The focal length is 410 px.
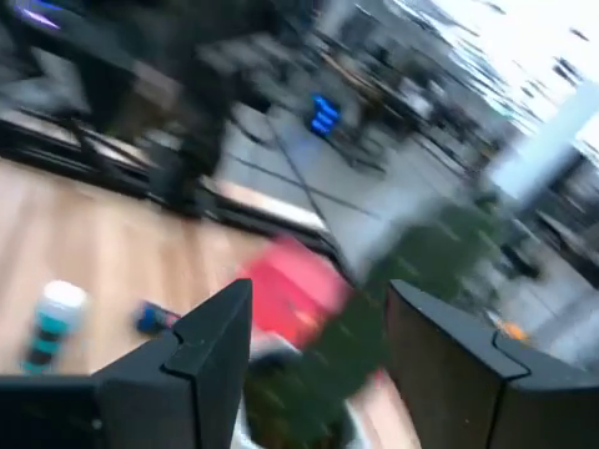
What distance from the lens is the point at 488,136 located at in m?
5.176

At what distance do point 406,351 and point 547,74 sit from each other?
569.7cm

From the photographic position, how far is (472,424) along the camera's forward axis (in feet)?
0.218

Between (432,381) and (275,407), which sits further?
(275,407)

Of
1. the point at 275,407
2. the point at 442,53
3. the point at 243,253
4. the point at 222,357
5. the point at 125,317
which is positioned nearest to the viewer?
the point at 222,357

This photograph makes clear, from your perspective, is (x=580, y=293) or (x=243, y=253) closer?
(x=243, y=253)

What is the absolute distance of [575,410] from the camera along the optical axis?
4.7 cm

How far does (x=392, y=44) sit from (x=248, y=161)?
307.8 cm

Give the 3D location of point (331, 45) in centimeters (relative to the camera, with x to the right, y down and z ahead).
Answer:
(43.2, -246.8, 560.9)

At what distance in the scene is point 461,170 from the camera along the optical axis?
17.659ft

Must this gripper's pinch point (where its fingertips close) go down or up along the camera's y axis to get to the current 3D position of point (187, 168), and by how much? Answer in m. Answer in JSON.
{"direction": "up", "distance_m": 0.114}

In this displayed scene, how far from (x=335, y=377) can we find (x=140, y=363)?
260mm

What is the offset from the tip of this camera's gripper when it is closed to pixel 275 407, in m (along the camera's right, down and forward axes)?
(-0.025, 0.128, 0.215)

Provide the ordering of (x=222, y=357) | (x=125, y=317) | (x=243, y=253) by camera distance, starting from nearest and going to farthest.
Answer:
(x=222, y=357) < (x=125, y=317) < (x=243, y=253)

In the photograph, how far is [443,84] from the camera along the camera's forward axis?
5276 millimetres

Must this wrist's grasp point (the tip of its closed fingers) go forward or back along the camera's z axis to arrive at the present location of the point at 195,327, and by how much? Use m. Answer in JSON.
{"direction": "back", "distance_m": 0.035}

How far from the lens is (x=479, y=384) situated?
0.209ft

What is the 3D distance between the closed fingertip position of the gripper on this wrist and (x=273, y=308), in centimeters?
51.2

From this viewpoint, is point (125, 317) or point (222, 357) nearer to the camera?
point (222, 357)

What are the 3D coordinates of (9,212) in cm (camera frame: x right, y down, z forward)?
(-37.8, -1.6, 50.7)

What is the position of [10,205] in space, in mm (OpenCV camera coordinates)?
(-384, -26, 517)

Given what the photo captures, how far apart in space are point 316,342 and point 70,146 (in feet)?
1.895

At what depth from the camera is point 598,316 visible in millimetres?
3026

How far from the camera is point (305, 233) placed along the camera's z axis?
3.008 ft

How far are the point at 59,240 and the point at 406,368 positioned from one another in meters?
0.549

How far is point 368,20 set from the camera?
5404mm

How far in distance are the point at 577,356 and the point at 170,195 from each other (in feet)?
11.033
